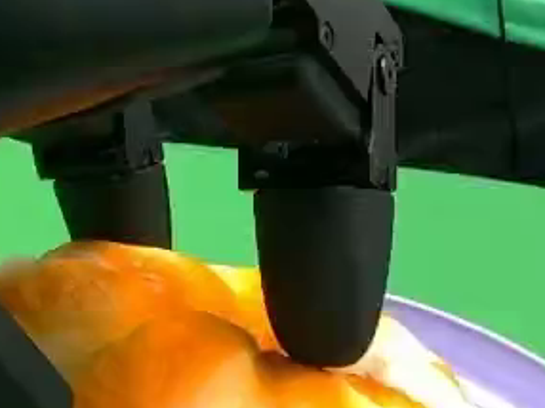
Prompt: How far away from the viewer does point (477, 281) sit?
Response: 34.2 centimeters

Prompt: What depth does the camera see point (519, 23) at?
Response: 77.8 centimeters

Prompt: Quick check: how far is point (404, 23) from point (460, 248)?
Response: 46.4 centimeters

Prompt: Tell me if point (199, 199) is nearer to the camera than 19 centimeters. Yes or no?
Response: no

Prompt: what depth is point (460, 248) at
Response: 37.2 centimeters

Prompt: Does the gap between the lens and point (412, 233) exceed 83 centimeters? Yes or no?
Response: no

